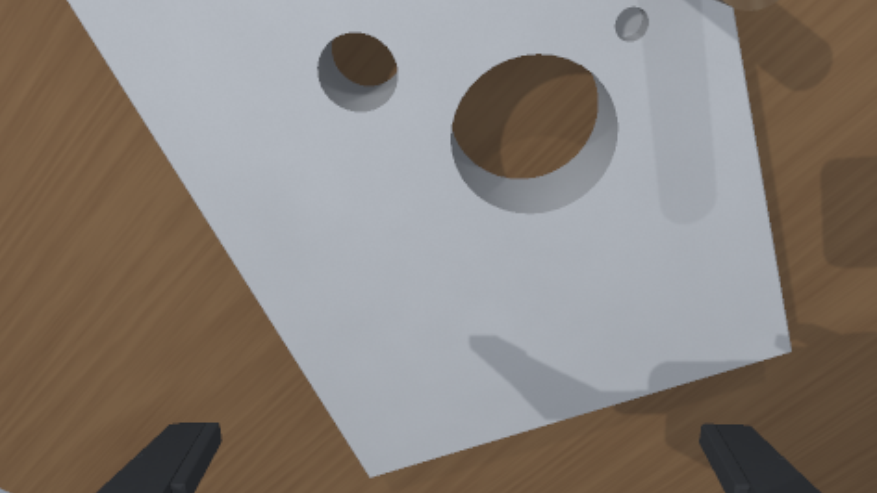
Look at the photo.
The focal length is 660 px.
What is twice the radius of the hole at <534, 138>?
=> 4.6 centimeters.
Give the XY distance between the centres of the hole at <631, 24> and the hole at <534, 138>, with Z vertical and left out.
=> 3.8 centimeters.
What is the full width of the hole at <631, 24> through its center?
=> 0.9 centimeters.
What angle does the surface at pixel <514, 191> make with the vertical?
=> 0°.
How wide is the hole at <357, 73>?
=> 2.1 centimeters.
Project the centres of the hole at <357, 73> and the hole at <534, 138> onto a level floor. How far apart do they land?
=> 5.0 centimeters.
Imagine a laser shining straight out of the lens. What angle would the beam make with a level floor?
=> 61°.
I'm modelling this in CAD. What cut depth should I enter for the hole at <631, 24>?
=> 0.6 centimeters.
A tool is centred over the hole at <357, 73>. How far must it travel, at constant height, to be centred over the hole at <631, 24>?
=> 7.0 centimeters.
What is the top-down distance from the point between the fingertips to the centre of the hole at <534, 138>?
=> 3.1 centimeters.
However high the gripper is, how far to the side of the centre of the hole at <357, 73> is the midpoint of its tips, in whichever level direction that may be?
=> 4.7 centimeters.
